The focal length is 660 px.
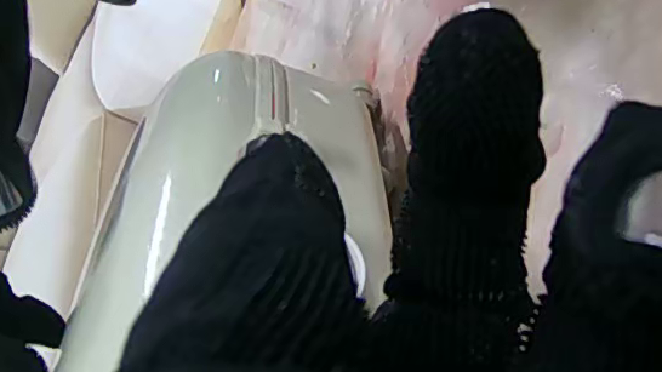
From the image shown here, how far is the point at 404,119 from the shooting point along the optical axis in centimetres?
30.0

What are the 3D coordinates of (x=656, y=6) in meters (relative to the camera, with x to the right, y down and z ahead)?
(0.087, -0.048, 0.166)

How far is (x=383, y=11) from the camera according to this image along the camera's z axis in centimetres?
35.4

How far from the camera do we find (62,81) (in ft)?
2.841

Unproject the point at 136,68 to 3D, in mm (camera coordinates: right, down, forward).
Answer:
(-260, -161, 909)

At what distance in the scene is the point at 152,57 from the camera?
3.059 ft

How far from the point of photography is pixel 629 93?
169 millimetres

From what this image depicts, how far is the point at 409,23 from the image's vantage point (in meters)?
0.318

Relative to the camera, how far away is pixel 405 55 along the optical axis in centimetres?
31.3

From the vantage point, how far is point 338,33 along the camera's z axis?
423 mm

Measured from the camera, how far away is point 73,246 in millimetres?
689
